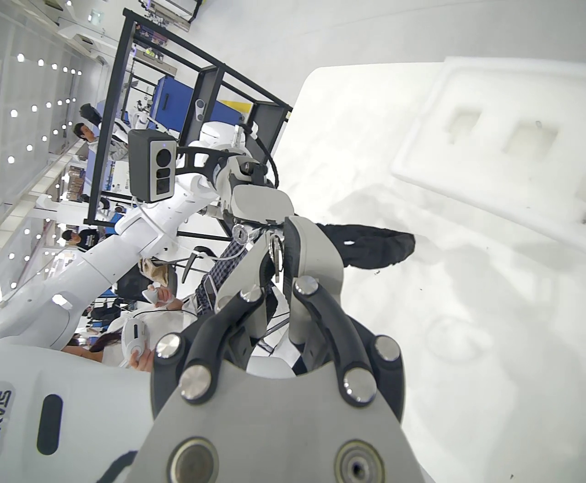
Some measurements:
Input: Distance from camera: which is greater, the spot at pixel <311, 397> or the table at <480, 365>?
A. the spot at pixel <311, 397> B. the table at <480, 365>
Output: B
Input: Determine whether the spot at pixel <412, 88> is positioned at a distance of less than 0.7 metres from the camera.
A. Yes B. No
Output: A
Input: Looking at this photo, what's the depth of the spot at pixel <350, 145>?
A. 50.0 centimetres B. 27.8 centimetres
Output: A
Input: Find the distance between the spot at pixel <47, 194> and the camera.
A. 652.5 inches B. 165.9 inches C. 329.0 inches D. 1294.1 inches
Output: B
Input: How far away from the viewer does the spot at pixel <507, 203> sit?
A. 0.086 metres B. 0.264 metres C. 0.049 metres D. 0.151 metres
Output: B
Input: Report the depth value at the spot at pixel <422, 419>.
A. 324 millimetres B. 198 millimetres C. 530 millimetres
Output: A
